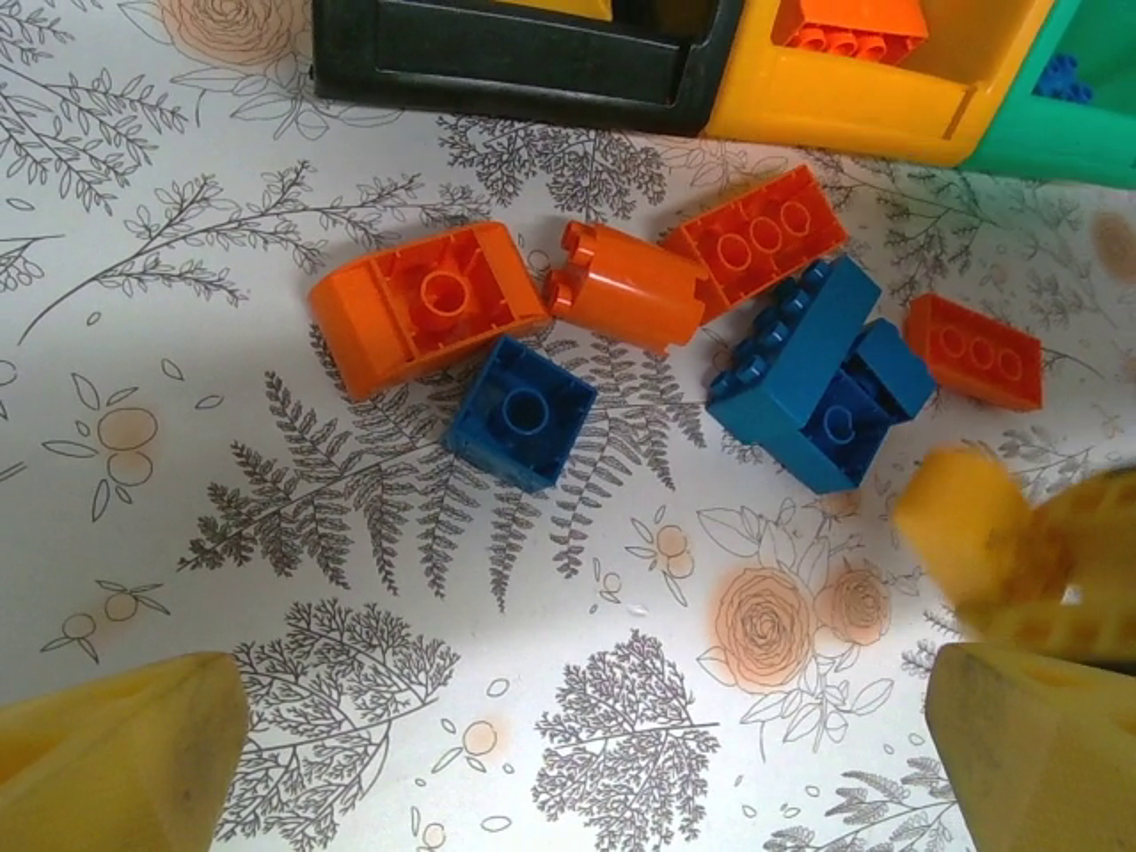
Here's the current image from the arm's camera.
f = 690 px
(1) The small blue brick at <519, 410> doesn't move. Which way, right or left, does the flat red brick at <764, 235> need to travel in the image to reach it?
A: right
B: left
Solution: B: left
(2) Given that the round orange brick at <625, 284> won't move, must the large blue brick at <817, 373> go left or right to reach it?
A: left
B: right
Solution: A: left
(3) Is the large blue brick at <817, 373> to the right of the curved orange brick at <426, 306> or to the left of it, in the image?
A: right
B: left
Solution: A: right
